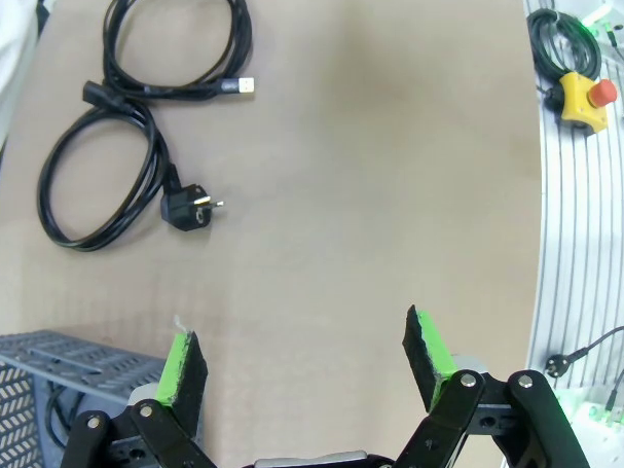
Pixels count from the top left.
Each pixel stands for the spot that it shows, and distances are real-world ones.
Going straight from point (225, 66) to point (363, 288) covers 24.6 centimetres.
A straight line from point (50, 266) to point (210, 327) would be 18.5 centimetres long.
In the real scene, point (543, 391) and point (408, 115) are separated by 29.3 centimetres, point to point.
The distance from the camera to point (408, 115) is 33.1 centimetres.
